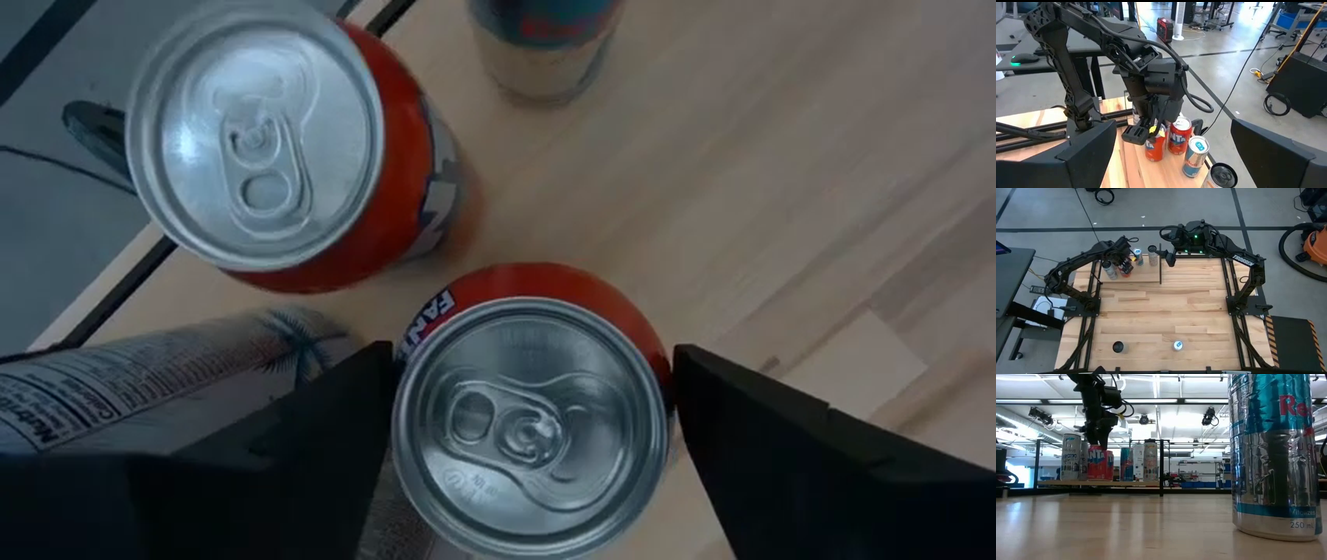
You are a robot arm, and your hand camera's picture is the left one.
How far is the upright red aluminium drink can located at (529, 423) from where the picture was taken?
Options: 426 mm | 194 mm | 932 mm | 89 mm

89 mm

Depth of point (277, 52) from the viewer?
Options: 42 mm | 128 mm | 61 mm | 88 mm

88 mm

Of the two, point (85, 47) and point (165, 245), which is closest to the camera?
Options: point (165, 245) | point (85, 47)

point (165, 245)

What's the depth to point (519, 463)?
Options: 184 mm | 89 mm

89 mm

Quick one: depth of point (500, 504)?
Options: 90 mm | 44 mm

90 mm

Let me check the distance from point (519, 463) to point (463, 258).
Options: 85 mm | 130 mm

130 mm

